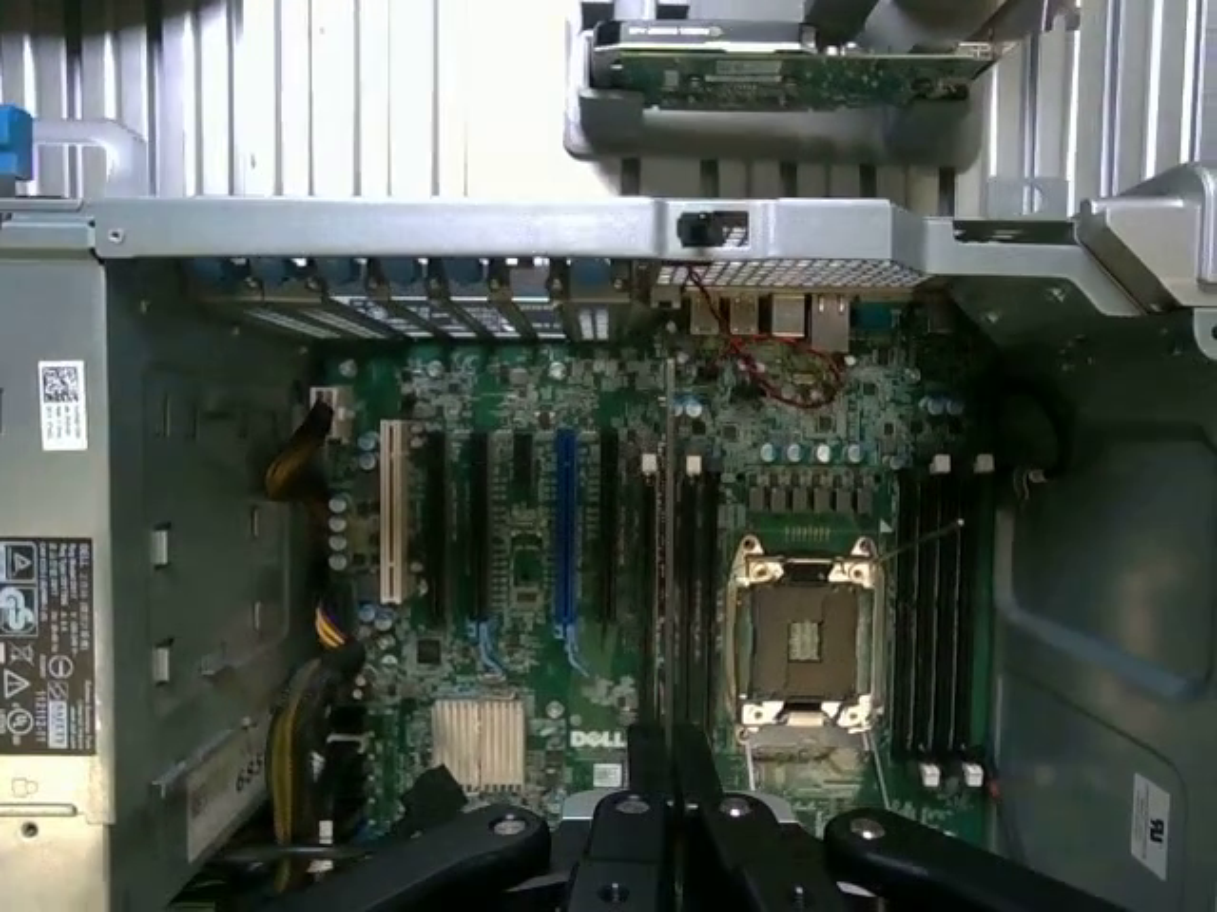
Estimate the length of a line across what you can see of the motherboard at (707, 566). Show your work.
Actual span ~ 31.7 cm
Edges: (325, 561), (983, 571)
Span in the image = sqrt((983 - 325)**2 + (571 - 561)**2) = 658 px
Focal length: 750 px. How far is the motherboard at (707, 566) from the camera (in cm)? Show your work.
Depth = focal length * actual span / span in the image = 750 * 31.7 / 658 = 36.1 cm
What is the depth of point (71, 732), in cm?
21.6
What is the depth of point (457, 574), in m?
0.363
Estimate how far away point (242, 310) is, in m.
0.267
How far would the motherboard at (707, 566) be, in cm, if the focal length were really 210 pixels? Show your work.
Depth = focal length * actual span / span in the image = 210 * 31.7 / 658 = 10.1 cm
